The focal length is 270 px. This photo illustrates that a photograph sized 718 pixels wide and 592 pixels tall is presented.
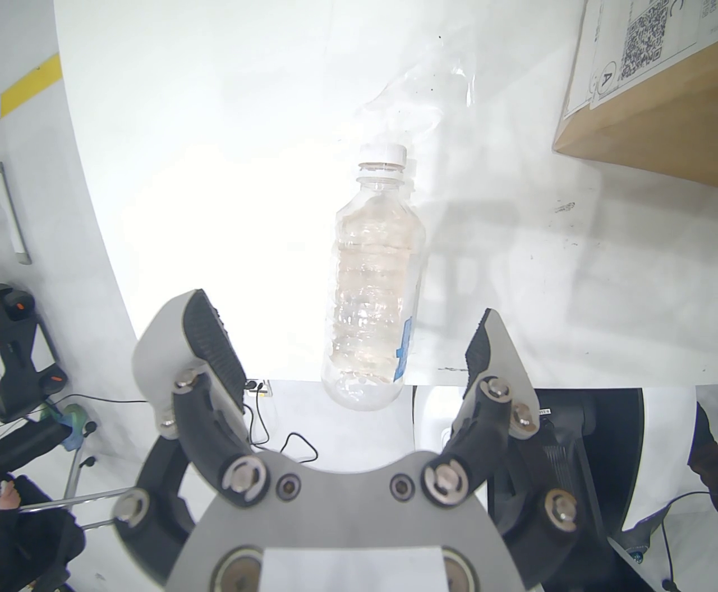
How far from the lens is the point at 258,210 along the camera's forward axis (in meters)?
0.232

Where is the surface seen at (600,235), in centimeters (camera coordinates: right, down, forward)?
(17.9, -4.5, 18.1)

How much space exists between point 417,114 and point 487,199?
0.258 feet

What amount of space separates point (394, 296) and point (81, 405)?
2101mm

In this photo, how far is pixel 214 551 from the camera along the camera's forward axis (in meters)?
0.051

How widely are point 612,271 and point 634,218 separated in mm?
39

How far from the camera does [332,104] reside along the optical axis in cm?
19.5

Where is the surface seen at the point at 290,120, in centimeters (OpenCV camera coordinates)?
(-4.6, -13.8, 20.4)

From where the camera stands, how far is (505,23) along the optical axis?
157 millimetres

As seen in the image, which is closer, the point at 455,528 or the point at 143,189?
the point at 455,528

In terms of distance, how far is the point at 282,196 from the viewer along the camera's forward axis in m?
0.223

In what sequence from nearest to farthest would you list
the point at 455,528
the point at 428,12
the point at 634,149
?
the point at 455,528 < the point at 634,149 < the point at 428,12

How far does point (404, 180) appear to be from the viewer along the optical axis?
0.655ft

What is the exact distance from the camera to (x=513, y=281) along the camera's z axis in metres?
0.204

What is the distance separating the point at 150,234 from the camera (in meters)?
0.264

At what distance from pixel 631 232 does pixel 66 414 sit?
225.1 centimetres

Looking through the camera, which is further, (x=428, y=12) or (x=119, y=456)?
(x=119, y=456)

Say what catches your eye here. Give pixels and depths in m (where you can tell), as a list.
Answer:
- water bottle (376,292)
- table (224,168): 0.227 m
